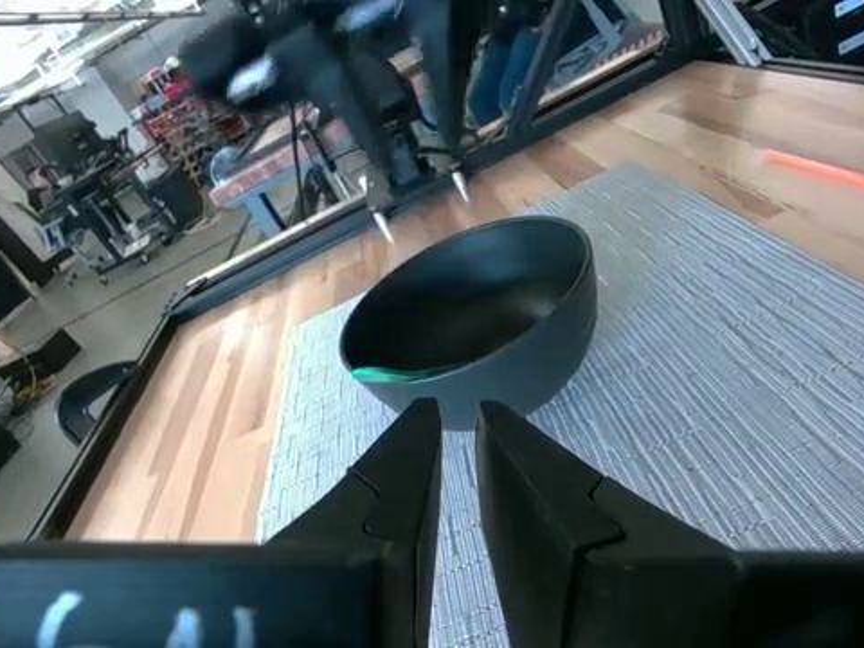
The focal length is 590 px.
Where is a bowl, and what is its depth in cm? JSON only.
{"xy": [467, 333], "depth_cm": 38.3}
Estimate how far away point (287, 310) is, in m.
0.655
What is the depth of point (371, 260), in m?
0.653
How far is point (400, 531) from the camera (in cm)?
6.0
